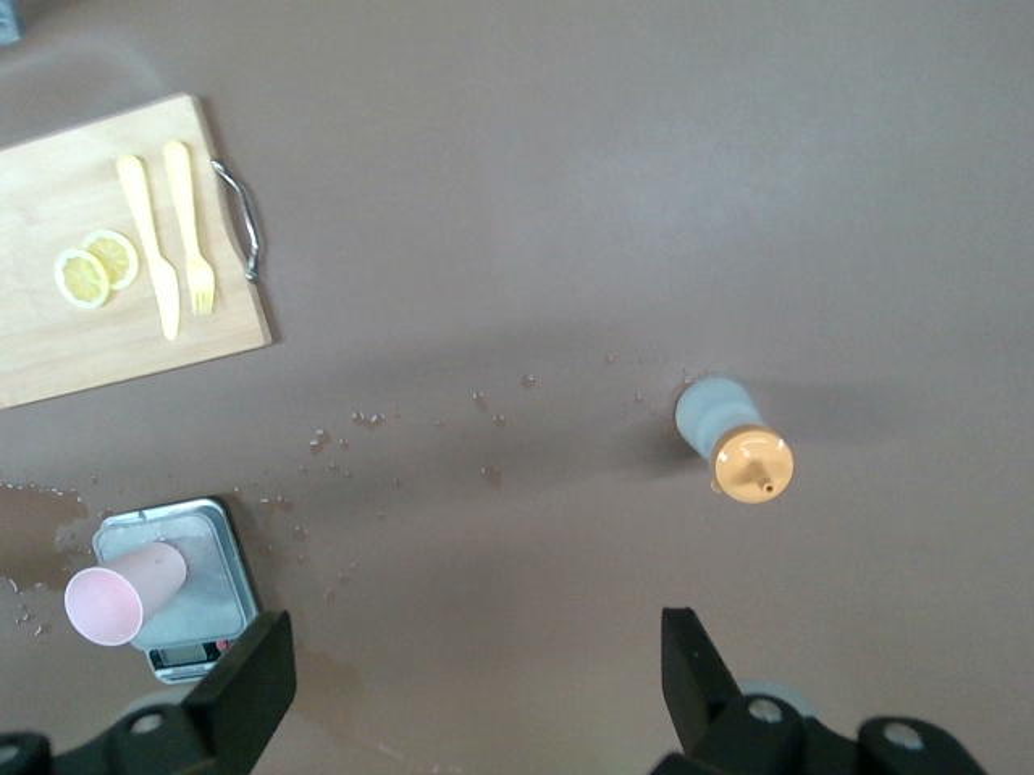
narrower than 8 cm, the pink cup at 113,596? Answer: Yes.
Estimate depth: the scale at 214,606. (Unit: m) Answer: Around 0.656 m.
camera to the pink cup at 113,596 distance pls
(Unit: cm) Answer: Around 55.5 cm.
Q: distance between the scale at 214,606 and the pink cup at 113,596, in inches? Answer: Around 4.6 in.
